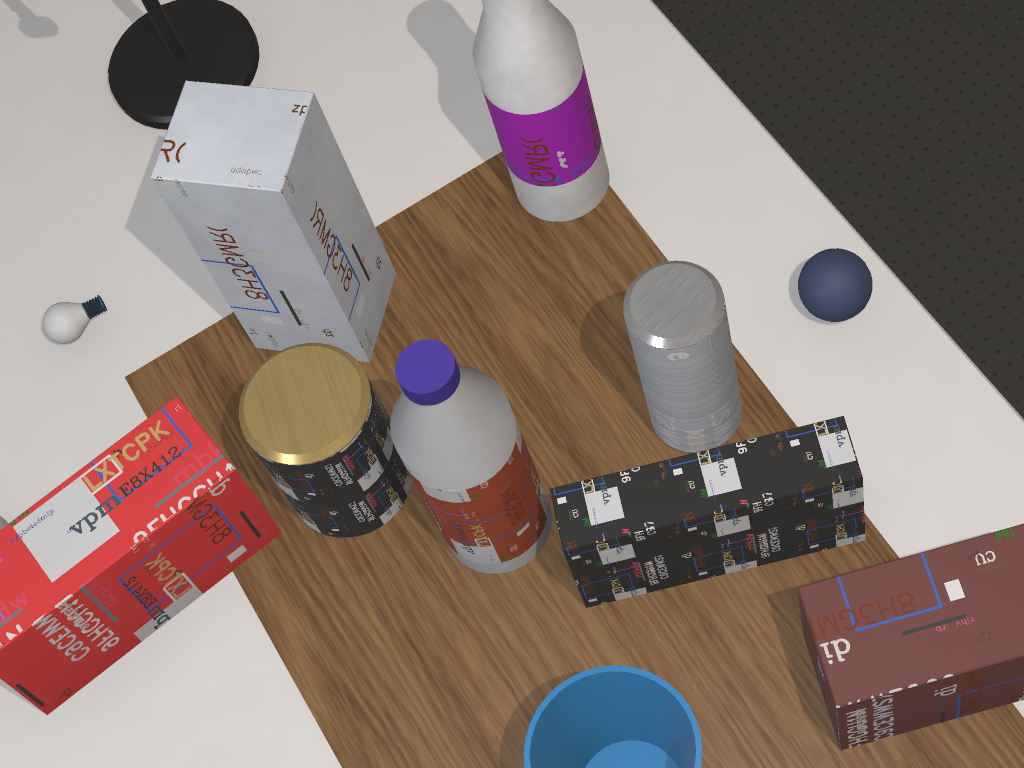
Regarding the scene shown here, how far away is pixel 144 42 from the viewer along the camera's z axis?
4.259ft

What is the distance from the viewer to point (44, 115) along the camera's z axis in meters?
1.303

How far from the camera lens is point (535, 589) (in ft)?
3.535

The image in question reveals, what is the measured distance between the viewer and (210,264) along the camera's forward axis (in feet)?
3.589

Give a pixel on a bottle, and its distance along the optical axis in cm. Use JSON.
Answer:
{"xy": [468, 460], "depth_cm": 96.4}

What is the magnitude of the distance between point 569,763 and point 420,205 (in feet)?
1.267

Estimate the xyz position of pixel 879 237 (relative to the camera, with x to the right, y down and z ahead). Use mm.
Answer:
(363, -145, 1887)

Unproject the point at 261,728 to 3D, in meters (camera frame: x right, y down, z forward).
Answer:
(-0.140, 0.193, 1.069)

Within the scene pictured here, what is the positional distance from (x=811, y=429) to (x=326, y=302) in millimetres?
293

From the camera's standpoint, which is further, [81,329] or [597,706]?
[81,329]

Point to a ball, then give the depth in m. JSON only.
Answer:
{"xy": [835, 285], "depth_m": 1.088}

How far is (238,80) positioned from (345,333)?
233 millimetres

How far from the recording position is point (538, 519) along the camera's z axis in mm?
1064

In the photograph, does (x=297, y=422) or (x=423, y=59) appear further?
(x=423, y=59)

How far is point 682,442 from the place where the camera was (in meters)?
1.084

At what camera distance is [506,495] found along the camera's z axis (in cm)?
101.0

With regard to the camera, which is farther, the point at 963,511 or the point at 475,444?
the point at 963,511

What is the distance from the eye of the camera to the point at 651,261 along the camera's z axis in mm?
1163

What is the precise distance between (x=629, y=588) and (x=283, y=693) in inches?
8.05
